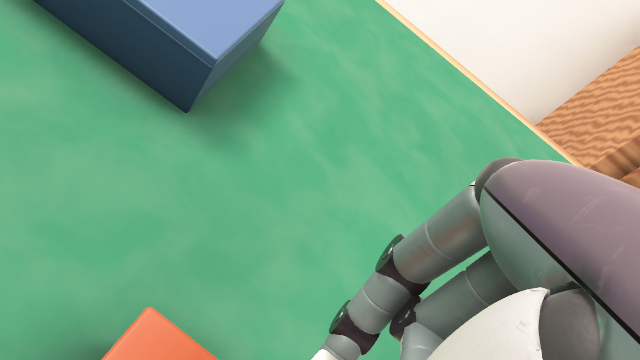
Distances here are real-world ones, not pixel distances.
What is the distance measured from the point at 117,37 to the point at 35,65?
0.049 meters

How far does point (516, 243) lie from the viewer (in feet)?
0.323

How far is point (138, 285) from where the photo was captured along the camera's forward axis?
9.93 inches

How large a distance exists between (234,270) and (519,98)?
1955mm

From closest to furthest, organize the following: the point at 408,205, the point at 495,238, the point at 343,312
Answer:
the point at 495,238 < the point at 343,312 < the point at 408,205

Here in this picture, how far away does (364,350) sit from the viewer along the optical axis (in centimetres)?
18.1

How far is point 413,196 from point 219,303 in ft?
0.665

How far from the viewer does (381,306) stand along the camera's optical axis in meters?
0.174

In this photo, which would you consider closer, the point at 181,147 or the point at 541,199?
the point at 541,199

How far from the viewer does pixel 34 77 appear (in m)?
0.287

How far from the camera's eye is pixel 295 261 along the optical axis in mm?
314

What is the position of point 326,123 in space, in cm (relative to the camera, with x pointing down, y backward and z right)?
(-4.5, -41.0, 0.5)

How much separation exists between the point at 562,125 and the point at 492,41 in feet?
1.324

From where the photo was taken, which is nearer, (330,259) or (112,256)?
(112,256)

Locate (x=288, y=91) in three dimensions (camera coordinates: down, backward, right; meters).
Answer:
(-0.070, -0.406, -0.025)

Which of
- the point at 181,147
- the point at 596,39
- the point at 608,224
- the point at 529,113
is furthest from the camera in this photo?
the point at 529,113

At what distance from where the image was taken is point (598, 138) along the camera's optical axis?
5.109 ft

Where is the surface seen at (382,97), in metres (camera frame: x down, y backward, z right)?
(-0.077, -0.479, 0.058)

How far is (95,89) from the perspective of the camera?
30.5 cm

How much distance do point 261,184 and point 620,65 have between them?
5.847ft

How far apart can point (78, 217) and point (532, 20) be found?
189.7cm

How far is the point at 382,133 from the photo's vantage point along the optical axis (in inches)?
17.53

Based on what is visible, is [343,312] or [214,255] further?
[214,255]
